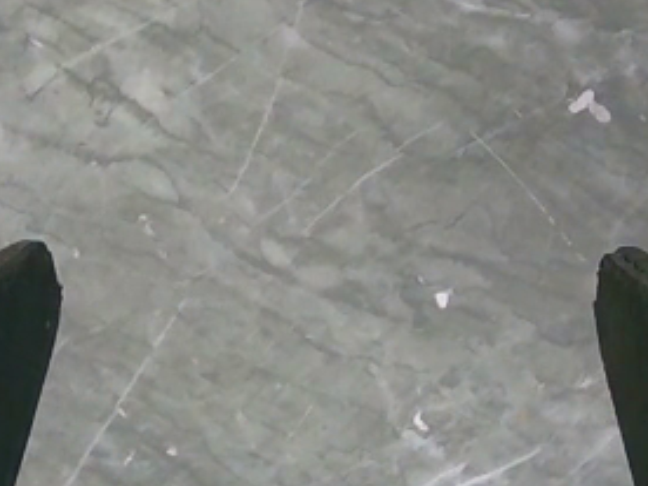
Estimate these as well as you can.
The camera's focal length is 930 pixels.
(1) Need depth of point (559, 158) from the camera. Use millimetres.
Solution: 256
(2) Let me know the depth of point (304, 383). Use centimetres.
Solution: 26.7
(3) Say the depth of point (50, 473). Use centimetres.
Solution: 27.3
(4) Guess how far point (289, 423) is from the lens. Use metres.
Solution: 0.269
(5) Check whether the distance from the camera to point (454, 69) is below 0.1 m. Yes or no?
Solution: No.
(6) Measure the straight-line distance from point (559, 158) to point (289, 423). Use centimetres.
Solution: 10.7
